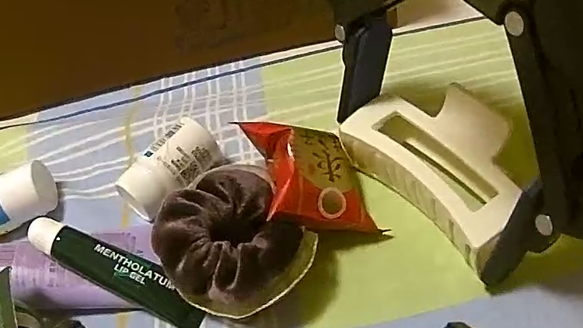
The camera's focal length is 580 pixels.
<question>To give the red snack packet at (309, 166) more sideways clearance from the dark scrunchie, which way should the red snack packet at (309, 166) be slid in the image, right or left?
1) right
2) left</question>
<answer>1</answer>
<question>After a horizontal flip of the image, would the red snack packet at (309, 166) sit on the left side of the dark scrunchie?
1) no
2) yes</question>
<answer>2</answer>
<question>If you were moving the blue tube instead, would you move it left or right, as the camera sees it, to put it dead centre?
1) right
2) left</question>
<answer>1</answer>
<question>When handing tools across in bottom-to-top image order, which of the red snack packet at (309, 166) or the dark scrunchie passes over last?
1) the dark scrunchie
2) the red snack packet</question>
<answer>2</answer>
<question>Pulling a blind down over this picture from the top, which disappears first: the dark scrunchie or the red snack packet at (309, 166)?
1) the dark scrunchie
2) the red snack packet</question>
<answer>2</answer>
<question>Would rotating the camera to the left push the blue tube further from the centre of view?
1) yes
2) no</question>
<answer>2</answer>
